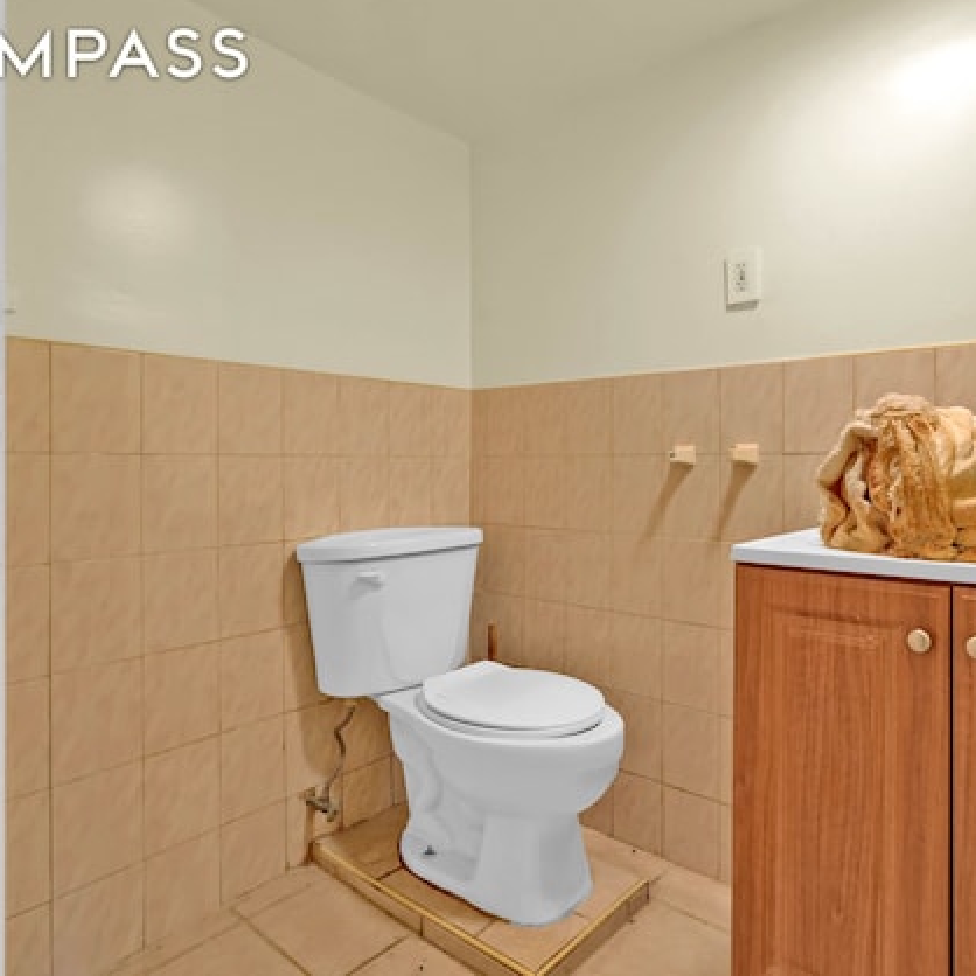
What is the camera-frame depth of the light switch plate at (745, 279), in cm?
148.5
